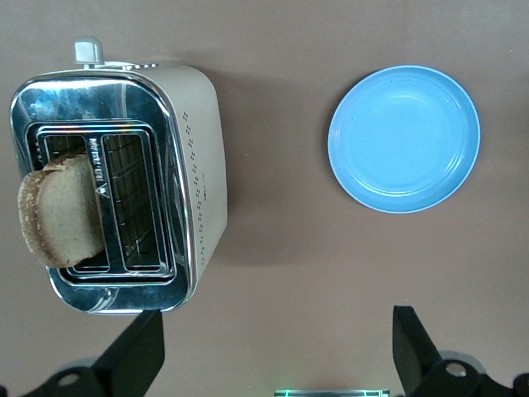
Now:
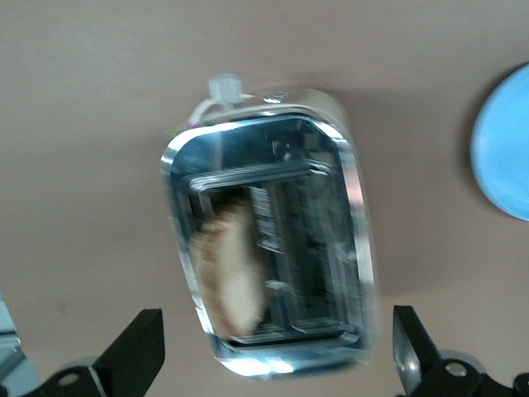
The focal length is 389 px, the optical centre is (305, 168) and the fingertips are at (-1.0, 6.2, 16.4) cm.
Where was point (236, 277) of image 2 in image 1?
[66, 214]
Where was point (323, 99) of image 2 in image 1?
[189, 75]
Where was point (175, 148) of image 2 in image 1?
[20, 95]
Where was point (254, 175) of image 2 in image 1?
[88, 127]
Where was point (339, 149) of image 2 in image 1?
[164, 115]
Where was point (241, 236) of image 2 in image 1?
[76, 179]
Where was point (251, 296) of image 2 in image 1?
[83, 234]
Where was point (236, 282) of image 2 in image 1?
[65, 218]
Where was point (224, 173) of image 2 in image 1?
[61, 122]
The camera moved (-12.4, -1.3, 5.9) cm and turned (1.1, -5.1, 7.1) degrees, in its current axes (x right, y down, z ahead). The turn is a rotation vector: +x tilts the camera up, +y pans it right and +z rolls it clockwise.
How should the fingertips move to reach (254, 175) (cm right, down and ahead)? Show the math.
In image 1: (88, 127)
Lens distortion: small
With the camera's turn undone = (88, 127) rotated by (-1.1, 5.1, -7.1) degrees = (129, 160)
Shift in x = 129 - 254 = -125 px
Pixels from centre = 129 - 305 = -176 px
Depth = (focal length * move right - pixels from centre * move ahead) / shift = (389 * (-12.4) - (-176) * 5.9) / (-125) = (-4823.6 - (-1038.4)) / (-125) = -3785.2 / (-125) = 30.3 cm
Right of the camera = (x - centre x) * depth / focal length = (254 - 305) * 30.3 / 389 = -4.0 cm
Down from the camera = (y - centre y) * depth / focal length = (175 - 168) * 30.3 / 389 = 0.5 cm
Offset = (right, down, depth) - fingertips = (-4.0, 0.5, 30.3) - (-1.0, 6.2, 16.4) = (-3.0, -5.7, 13.9) cm
Is that point where the fingertips would close? no
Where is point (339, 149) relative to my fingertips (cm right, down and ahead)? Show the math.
In image 1: (164, 115)
Lens distortion: small
With the camera's turn undone = (164, 115) rotated by (-1.1, 5.1, -7.1) degrees = (197, 139)
Shift in x = 197 - 339 = -142 px
Pixels from centre = 197 - 305 = -108 px
Depth = (focal length * move right - pixels from centre * move ahead) / shift = (389 * (-12.4) - (-108) * 5.9) / (-142) = (-4823.6 - (-637.2)) / (-142) = -4186.4 / (-142) = 29.5 cm
Right of the camera = (x - centre x) * depth / focal length = (339 - 305) * 29.5 / 389 = 2.6 cm
Down from the camera = (y - centre y) * depth / focal length = (149 - 168) * 29.5 / 389 = -1.4 cm
Offset = (right, down, depth) - fingertips = (2.6, -1.4, 29.5) - (-1.0, 6.2, 16.4) = (3.6, -7.6, 13.1) cm
Is that point where the fingertips would close? no
